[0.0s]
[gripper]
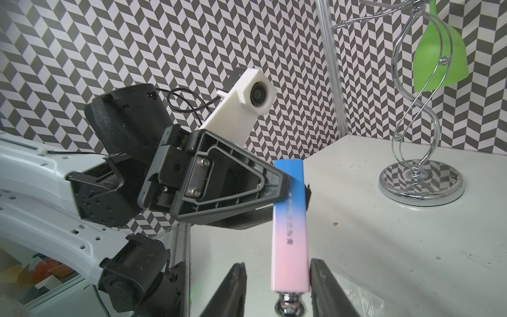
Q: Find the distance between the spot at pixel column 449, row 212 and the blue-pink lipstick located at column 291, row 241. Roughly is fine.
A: 386 millimeters
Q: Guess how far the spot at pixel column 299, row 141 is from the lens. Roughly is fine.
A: 709 millimeters
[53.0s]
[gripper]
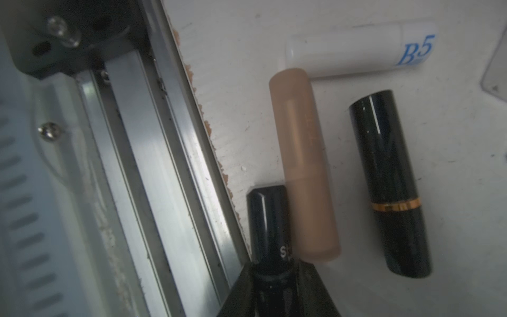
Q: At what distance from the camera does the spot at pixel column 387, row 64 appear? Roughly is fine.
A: 93 millimeters
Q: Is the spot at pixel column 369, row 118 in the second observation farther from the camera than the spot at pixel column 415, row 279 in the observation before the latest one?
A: No
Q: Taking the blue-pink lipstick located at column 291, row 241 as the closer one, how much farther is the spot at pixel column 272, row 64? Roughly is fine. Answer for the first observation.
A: 503 millimeters
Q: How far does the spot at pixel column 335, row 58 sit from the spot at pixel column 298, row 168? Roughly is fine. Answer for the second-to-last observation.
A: 702 millimeters
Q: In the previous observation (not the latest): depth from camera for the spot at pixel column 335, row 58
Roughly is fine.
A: 657 millimeters
